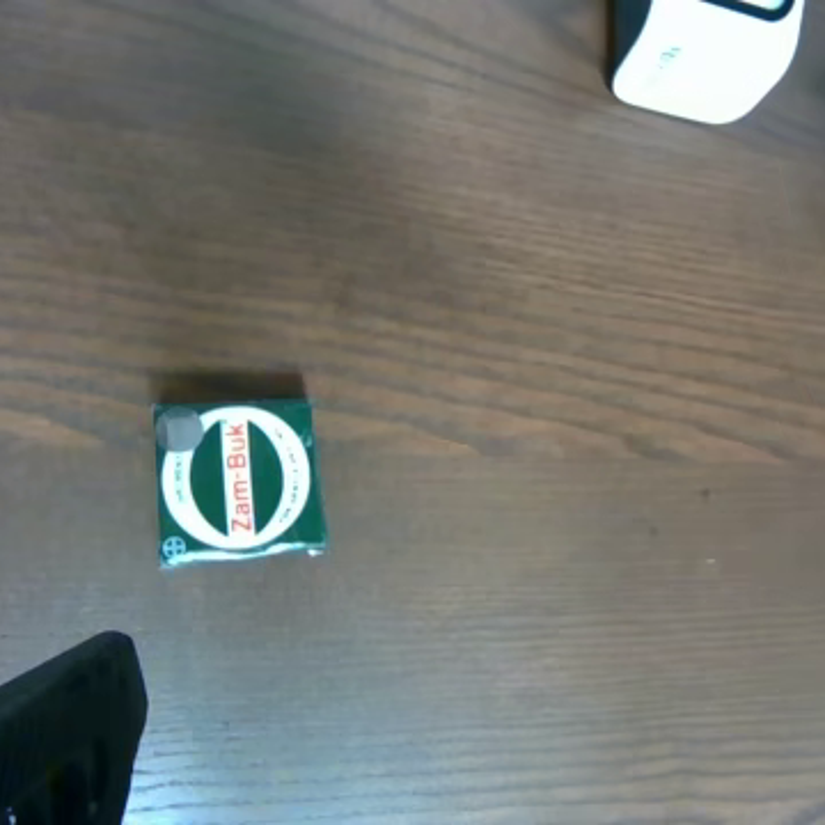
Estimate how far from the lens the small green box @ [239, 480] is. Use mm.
294 millimetres

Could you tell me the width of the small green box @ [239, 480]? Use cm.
6.1 centimetres

